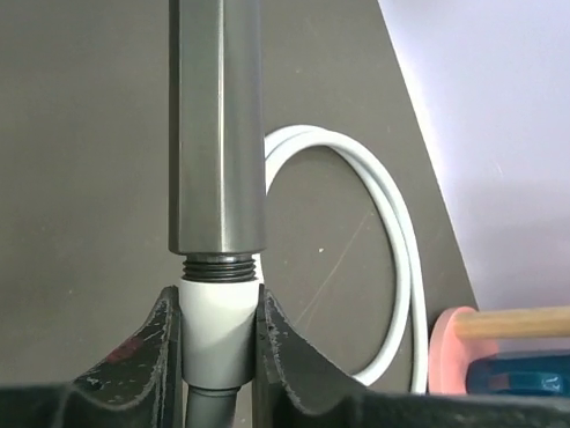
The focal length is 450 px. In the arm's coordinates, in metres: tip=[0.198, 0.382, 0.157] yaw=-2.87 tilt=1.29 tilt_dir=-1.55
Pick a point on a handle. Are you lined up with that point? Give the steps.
Handle: pixel (215, 108)
Going straight down, the gripper lands at: (56, 334)
Offset right in the image ≈ -0.032 m, after correcting for the viewing angle (in raw pixels, the point is right of the landing spot)
Offset up in the image ≈ 0.041 m
Image right, in the arm's axes = (cos(yaw), sin(yaw)) = (cos(-2.87), sin(-2.87)) = (-0.963, -0.268)
Image up, in the arm's axes = (-sin(yaw), cos(yaw)) = (0.268, -0.963)
Move = offset right · image right + offset up · image up = -0.032 · (-0.963, -0.268) + 0.041 · (0.268, -0.963) = (0.042, -0.031) m
Target = tip + move = (0.198, 0.382) + (0.042, -0.031) = (0.240, 0.351) m
Length of the move = √(0.042² + (-0.031)²) = 0.052 m
Lined up (within 0.02 m)? 0.052 ≥ 0.02, so no
